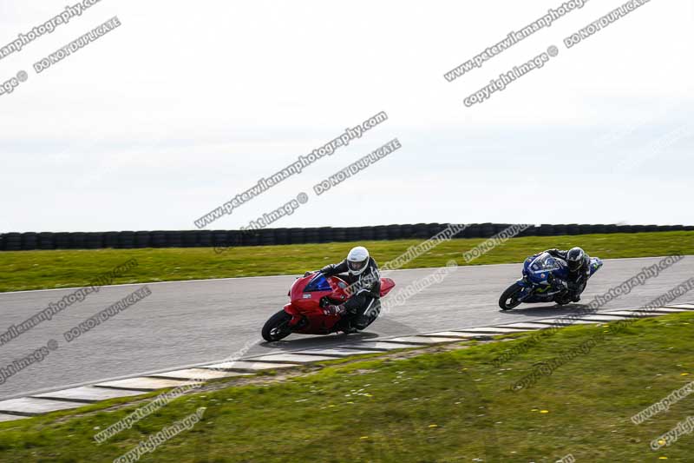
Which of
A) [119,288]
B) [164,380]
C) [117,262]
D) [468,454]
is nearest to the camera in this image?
[468,454]

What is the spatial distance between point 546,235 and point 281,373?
26624 mm

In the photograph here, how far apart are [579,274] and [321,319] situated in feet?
18.5

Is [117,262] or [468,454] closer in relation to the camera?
[468,454]

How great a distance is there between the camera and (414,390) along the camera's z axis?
837 cm

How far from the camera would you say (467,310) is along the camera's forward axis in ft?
48.2

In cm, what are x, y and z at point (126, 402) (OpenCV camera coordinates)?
(-218, 168, 816)

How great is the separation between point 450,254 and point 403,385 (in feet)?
59.6

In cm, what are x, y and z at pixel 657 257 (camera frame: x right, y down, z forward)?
(935, 78, 2488)

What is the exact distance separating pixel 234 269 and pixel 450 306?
8.67 metres

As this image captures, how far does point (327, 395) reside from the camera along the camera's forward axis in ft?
27.0

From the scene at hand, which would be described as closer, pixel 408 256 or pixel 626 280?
pixel 626 280

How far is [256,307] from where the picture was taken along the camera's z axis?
15.2 meters

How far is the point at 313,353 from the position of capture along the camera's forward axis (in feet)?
35.6

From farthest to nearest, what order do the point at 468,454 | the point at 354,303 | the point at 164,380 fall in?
the point at 354,303
the point at 164,380
the point at 468,454

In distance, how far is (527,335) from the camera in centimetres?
1171

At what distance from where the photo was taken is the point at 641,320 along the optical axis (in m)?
12.9

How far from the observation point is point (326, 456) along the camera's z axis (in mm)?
6500

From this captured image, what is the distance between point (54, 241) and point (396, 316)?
666 inches

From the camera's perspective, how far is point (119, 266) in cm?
2230

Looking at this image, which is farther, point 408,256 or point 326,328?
point 408,256

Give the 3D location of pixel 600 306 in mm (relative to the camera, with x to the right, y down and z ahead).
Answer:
(4614, 1357, 15047)

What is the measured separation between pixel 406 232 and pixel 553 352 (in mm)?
21404
